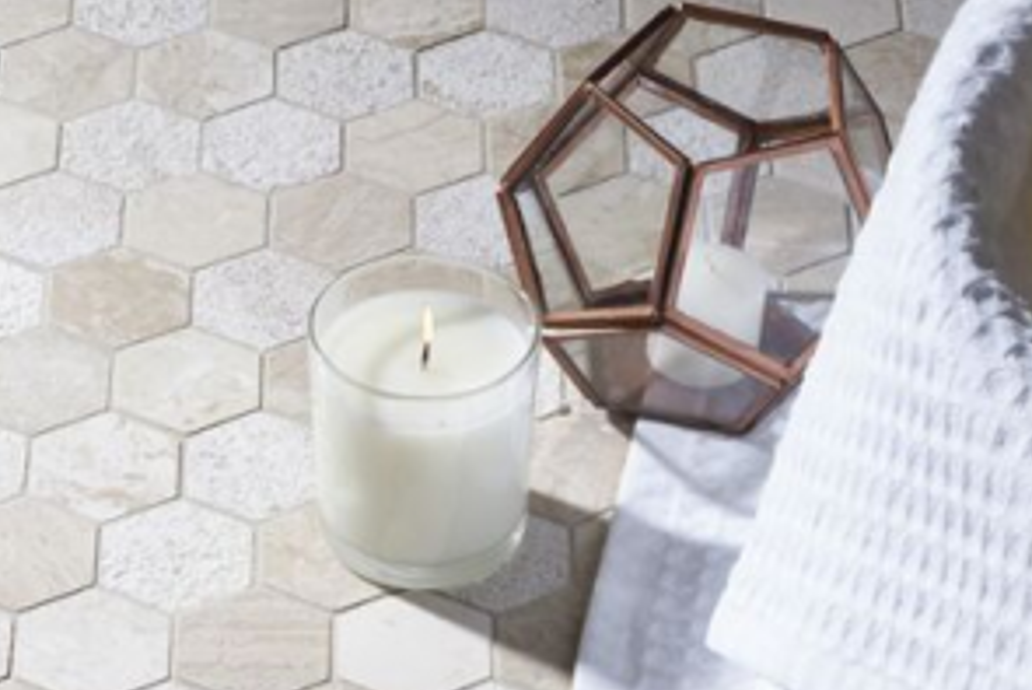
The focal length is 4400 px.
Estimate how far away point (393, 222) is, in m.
1.469
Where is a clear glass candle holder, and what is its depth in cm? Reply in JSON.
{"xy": [425, 422], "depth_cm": 130.1}
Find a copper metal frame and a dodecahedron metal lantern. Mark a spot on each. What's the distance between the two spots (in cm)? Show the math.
Copper metal frame: at (680, 204), depth: about 133.0 cm
Dodecahedron metal lantern: at (697, 215), depth: about 136.4 cm
Offset in the image plane: about 0.7 cm
Depth offset = 136.4 - 133.0 = 3.4 cm
Straight-line distance = sqrt(offset in the image plane^2 + depth offset^2) = sqrt(0.7^2 + 3.4^2) = 3.5 cm
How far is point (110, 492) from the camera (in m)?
1.383
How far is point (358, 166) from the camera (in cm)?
148.3
